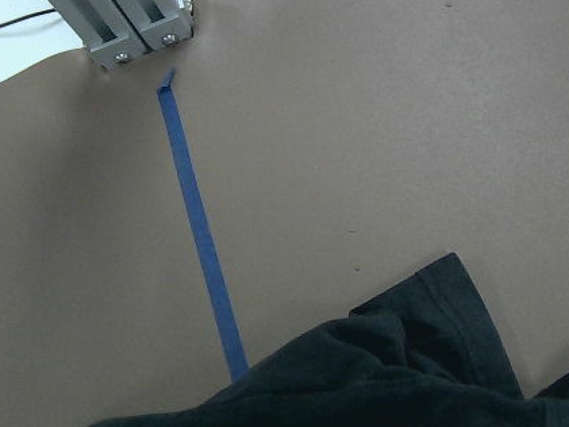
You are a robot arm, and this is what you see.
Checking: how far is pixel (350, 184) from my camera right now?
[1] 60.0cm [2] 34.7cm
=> 2
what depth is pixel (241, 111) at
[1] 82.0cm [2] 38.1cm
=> 2
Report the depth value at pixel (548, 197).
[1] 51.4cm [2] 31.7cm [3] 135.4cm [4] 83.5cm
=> 2
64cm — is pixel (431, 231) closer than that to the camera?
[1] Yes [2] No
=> 1
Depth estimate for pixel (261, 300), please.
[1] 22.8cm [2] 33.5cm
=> 2
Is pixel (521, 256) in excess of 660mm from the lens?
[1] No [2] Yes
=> 1
